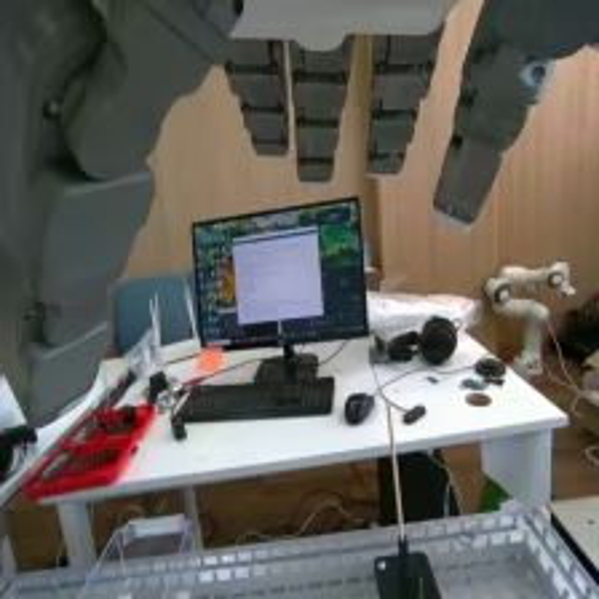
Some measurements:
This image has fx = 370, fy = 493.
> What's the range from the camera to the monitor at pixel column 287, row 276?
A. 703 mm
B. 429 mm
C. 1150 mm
C.
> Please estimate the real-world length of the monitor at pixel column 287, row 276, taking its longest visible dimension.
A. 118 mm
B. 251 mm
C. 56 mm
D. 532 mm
D.
